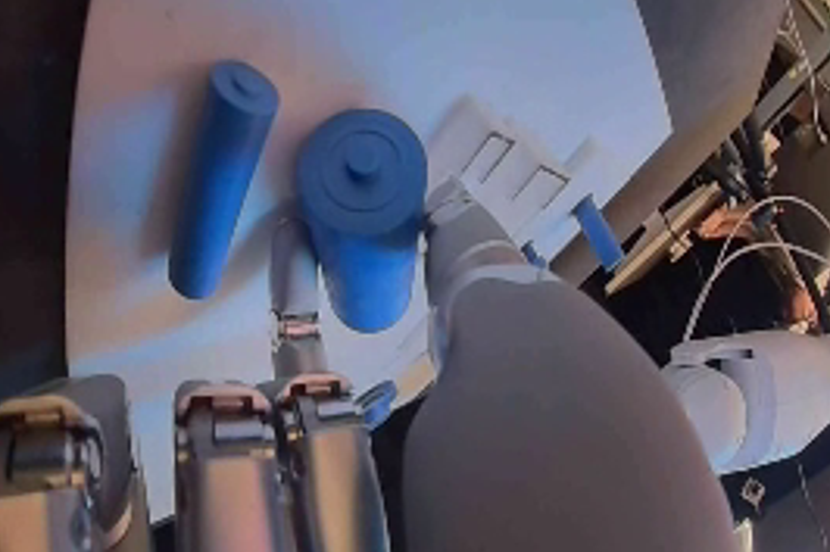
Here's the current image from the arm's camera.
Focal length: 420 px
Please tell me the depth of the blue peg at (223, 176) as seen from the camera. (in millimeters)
78 millimeters

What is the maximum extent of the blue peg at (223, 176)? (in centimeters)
4.8 centimeters

